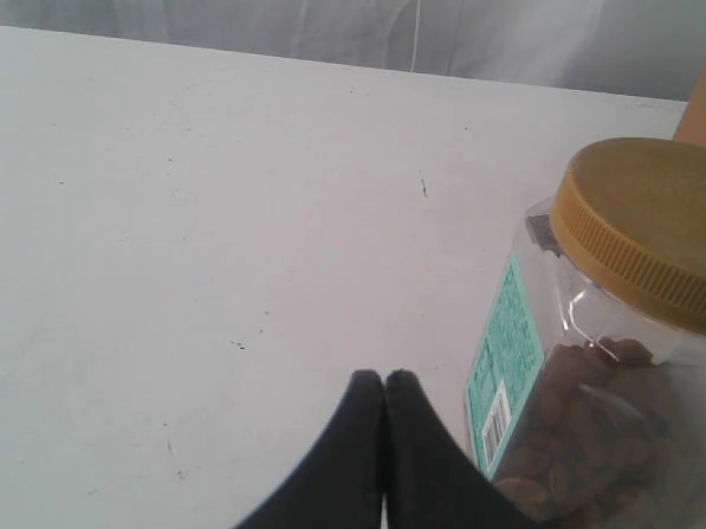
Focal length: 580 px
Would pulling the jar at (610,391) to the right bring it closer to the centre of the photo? no
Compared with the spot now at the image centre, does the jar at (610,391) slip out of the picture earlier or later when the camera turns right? later
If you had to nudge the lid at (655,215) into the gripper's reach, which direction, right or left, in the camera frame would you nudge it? left
